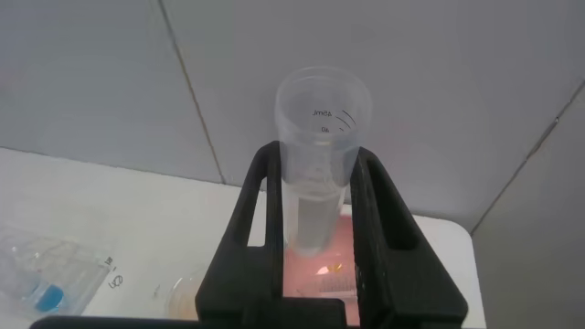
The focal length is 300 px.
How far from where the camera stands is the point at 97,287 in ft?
1.31

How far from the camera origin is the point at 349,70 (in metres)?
0.30

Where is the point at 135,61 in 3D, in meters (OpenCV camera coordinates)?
(-0.189, -0.130, 0.361)

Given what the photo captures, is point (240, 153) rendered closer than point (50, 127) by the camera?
Yes

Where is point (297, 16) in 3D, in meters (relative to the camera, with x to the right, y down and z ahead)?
(0.007, -0.141, 0.276)

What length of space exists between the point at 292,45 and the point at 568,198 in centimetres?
37.9

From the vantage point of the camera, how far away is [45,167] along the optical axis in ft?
1.90

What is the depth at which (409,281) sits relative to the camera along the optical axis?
0.233ft

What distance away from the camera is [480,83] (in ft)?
0.93

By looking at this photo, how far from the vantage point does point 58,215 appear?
19.43 inches

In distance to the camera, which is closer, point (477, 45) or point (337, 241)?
point (477, 45)

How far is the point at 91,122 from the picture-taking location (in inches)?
18.73

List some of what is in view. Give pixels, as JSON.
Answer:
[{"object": "empty clear test tube", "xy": [320, 155]}]

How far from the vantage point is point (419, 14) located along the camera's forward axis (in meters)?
0.25

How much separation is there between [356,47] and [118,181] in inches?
18.72

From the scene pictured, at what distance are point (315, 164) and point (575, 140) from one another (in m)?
0.34

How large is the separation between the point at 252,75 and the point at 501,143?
291 mm

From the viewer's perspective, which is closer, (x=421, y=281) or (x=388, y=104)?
(x=421, y=281)
